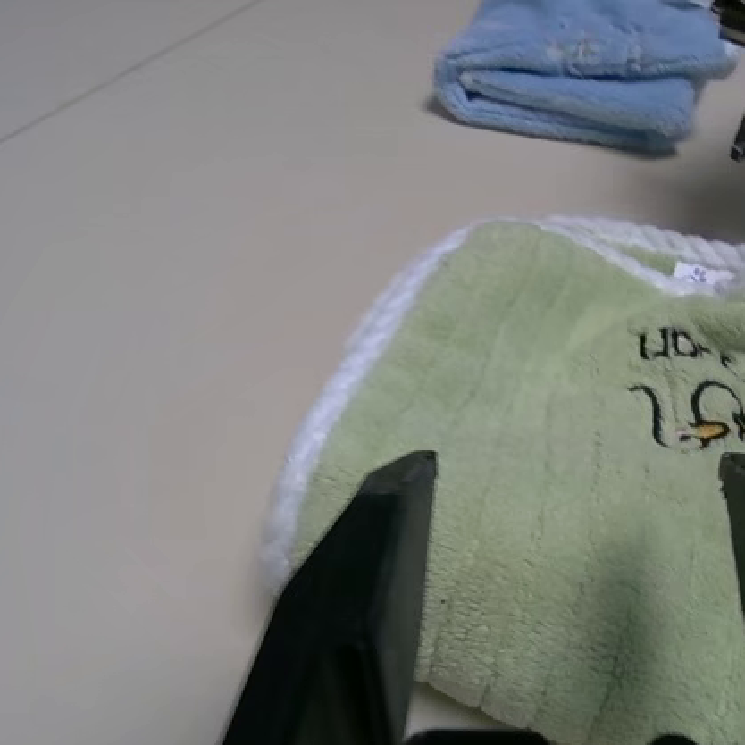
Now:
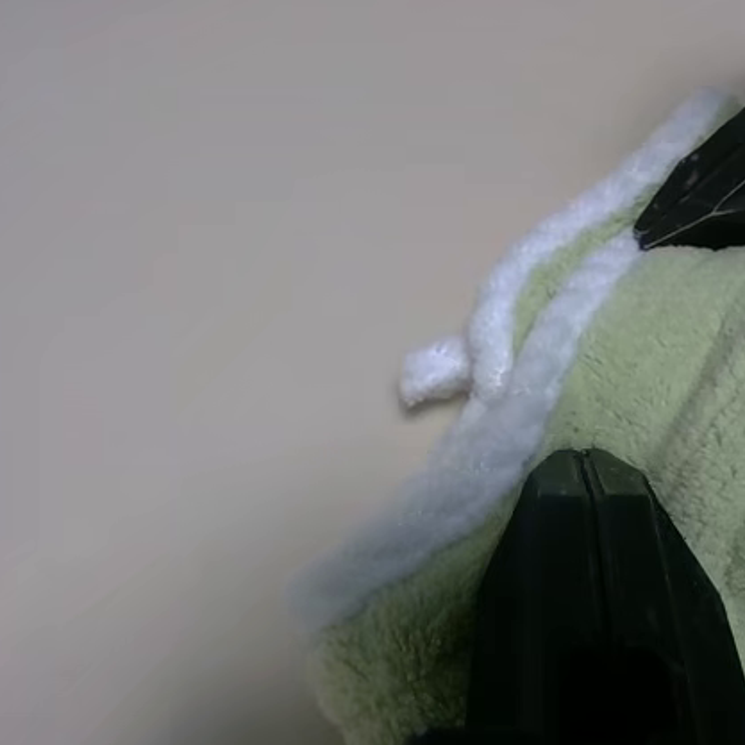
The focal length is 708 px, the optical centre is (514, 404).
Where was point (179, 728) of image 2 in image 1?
[204, 715]
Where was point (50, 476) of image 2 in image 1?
[52, 583]
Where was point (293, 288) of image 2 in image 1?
[211, 424]
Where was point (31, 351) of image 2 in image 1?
[5, 500]
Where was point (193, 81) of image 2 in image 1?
[86, 283]
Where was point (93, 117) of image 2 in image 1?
[3, 319]
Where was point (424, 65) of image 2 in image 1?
[271, 256]
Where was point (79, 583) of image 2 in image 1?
[99, 647]
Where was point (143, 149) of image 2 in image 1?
[57, 339]
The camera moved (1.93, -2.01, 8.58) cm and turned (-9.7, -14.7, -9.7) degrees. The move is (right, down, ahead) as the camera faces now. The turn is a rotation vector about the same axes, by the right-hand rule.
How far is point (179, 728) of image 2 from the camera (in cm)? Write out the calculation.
In image 1: (204, 715)
Lens distortion: small
Corrected for the turn = (204, 715) rotated by (9.7, 14.7, 9.7) degrees = (380, 529)
Parallax in x = 380 - 179 = 201 px
Pixels from centre = 380 - 514 = -134 px
Depth = (focal length × move right - pixels from centre × move ahead) / parallax = (708 × 1.93 - (-134) × 8.58) / 201 = (1366.44 - (-1149.72)) / 201 = 2516.16 / 201 = 12.5 cm
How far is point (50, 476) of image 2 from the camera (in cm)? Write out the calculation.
In image 1: (52, 583)
Lens distortion: small
Corrected for the turn = (52, 583) rotated by (9.7, 14.7, 9.7) degrees = (273, 391)
Parallax in x = 273 - 50 = 223 px
Pixels from centre = 273 - 514 = -241 px
Depth = (focal length × move right - pixels from centre × move ahead) / parallax = (708 × 1.93 - (-241) × 8.58) / 223 = (1366.44 - (-2067.78)) / 223 = 3434.22 / 223 = 15.4 cm
